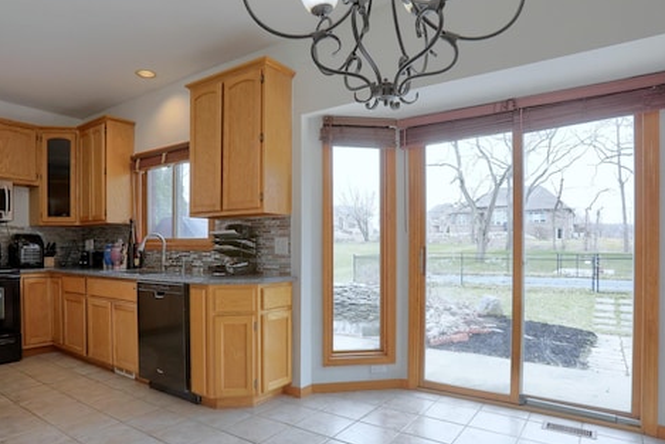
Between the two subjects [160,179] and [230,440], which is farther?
[160,179]

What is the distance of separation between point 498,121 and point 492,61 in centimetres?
57

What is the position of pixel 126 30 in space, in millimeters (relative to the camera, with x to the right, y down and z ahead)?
(-1508, -1391, 3121)

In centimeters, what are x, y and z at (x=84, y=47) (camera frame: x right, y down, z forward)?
(-196, -137, 335)

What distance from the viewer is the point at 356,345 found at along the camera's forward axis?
10.8 feet

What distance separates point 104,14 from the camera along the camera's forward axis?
2908 mm

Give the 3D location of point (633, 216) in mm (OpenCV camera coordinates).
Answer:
(1834, -26, 2671)

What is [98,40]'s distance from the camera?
325cm

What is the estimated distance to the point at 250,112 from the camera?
10.2 feet

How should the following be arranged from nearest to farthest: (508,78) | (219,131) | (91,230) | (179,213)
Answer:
1. (508,78)
2. (219,131)
3. (179,213)
4. (91,230)

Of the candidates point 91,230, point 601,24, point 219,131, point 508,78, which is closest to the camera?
point 601,24

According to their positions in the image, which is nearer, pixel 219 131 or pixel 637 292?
pixel 637 292

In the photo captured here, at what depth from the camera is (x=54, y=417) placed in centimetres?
259

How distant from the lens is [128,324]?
3407 mm

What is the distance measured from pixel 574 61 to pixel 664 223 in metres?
1.08

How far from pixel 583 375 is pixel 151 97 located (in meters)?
4.44

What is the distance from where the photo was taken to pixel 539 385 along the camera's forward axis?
2.88m

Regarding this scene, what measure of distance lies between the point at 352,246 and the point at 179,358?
155 cm

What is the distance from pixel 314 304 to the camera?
3235mm

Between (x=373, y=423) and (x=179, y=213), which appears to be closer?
(x=373, y=423)

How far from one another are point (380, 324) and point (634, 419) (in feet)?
5.50

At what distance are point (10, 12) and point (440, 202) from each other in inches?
128

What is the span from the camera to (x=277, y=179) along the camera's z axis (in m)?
3.14
